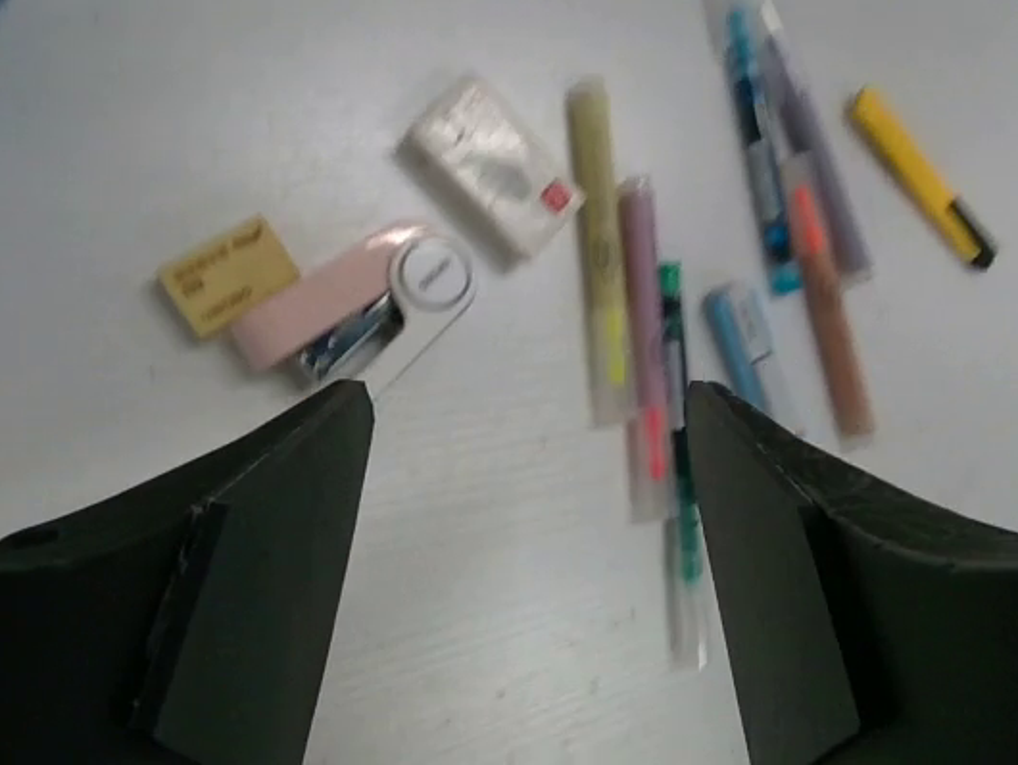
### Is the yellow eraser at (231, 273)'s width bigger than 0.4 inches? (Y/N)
Y

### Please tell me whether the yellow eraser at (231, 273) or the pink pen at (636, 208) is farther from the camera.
the pink pen

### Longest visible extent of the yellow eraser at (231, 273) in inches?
1.3 inches

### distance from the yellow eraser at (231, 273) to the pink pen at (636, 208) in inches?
5.2 inches

